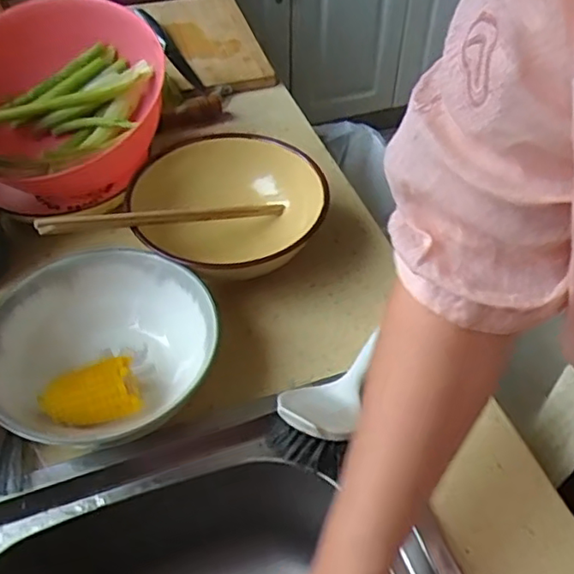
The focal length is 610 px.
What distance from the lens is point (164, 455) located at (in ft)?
1.514

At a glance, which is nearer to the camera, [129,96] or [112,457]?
[112,457]

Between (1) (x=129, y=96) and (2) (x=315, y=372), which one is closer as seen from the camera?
(2) (x=315, y=372)

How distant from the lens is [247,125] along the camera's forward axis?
2.392 feet

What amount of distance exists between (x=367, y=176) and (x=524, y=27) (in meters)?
0.631

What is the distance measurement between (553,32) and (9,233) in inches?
22.12

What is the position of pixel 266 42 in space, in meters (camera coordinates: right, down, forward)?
(-0.055, -0.669, 1.677)

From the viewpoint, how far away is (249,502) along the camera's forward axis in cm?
55.8

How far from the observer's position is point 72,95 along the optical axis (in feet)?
1.941

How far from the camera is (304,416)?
426mm

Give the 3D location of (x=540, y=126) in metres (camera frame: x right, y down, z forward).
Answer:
(0.103, -0.065, 0.248)

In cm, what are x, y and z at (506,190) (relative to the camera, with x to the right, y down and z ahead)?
(9.7, -4.3, 27.2)

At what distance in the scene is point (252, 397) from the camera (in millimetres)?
496

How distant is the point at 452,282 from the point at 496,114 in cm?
8.9

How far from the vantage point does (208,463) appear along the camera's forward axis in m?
0.470

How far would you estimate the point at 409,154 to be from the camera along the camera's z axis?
30.9 cm

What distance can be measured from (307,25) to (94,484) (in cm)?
156.2

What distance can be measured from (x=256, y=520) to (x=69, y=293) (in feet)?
0.862

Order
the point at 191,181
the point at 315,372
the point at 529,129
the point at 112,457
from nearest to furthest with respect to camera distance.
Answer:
the point at 529,129
the point at 112,457
the point at 315,372
the point at 191,181

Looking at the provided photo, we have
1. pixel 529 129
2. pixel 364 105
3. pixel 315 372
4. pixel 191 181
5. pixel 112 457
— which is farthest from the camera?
pixel 364 105

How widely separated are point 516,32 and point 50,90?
476mm

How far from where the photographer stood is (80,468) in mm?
447
